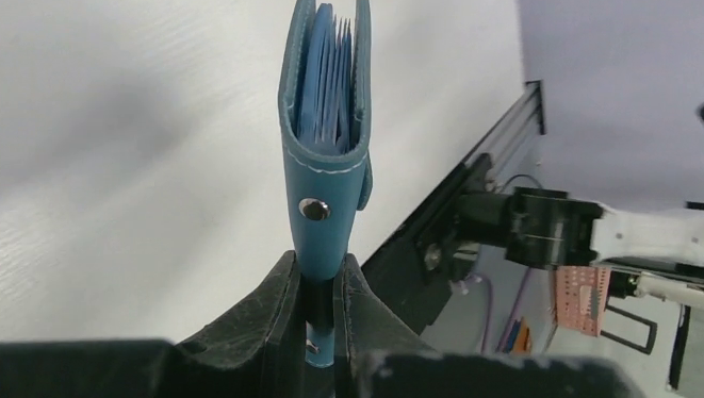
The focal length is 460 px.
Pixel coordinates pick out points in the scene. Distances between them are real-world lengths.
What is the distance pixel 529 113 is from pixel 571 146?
102mm

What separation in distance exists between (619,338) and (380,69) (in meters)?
2.607

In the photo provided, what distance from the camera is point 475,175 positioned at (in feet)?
1.915

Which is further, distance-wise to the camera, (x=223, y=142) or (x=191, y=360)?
(x=223, y=142)

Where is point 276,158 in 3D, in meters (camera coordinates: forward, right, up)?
(0.335, -0.055, 0.030)

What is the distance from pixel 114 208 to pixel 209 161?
65 millimetres

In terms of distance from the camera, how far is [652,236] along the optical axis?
1.631ft

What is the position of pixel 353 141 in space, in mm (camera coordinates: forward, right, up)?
(93, 0, 12)

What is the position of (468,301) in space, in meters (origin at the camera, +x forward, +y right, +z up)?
(0.628, 0.157, -0.140)

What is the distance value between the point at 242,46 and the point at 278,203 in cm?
11.2

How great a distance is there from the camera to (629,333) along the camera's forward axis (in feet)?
8.002

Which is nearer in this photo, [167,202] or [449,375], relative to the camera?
[449,375]

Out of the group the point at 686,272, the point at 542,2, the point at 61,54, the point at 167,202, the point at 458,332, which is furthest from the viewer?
the point at 542,2

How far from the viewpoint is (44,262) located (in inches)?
8.79

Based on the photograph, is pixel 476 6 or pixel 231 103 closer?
pixel 231 103

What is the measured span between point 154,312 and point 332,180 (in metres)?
0.230

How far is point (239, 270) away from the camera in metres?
0.320

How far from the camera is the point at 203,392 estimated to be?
3.8 centimetres

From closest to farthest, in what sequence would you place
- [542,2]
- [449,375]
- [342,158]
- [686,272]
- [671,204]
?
[449,375]
[342,158]
[686,272]
[542,2]
[671,204]

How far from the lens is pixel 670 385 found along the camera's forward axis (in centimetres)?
235.1

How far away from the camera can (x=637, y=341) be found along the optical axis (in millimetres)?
2411

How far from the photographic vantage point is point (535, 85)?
73.5 cm

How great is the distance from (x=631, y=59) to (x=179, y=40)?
0.623 metres
